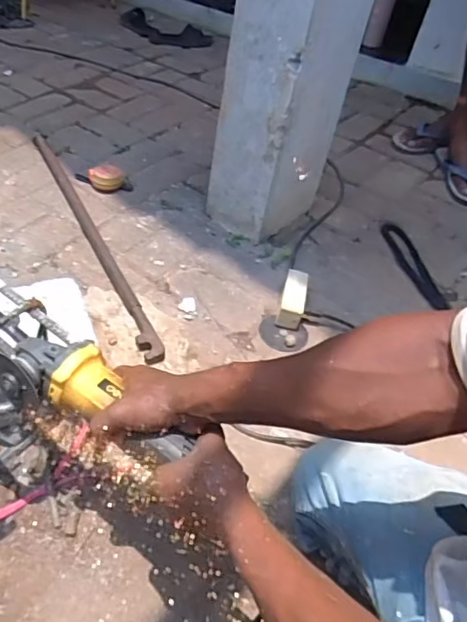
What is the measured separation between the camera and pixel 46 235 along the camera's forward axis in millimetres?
1144

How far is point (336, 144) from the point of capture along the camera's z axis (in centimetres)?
164.5

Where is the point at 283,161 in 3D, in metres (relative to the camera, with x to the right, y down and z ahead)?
(0.091, -0.304, 1.063)

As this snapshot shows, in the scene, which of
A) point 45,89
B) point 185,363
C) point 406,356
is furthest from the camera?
point 45,89

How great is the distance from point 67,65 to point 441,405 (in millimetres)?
1994

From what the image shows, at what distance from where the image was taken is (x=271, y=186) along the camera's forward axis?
109.1cm

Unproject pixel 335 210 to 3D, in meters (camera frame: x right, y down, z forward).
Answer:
(0.241, -0.258, 1.362)

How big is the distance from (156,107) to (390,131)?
30.06 inches

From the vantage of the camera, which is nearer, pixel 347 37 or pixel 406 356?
pixel 406 356

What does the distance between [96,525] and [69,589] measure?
8.5cm

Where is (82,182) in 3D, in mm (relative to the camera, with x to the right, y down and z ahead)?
(-397, -341, 1310)

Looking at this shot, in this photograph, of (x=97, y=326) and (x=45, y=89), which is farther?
(x=45, y=89)

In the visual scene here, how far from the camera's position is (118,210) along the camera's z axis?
1241 mm

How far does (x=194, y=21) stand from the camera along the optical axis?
7.893 ft

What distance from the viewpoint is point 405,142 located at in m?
1.680

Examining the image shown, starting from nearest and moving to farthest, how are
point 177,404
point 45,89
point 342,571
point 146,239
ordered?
point 177,404, point 342,571, point 146,239, point 45,89

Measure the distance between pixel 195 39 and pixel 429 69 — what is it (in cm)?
98.9

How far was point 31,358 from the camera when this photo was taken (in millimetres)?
550

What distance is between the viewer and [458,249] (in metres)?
1.342

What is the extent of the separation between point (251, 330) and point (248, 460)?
0.929 ft

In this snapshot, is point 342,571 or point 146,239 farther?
point 146,239

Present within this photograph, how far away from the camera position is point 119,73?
75.69 inches

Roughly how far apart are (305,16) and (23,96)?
1.188m
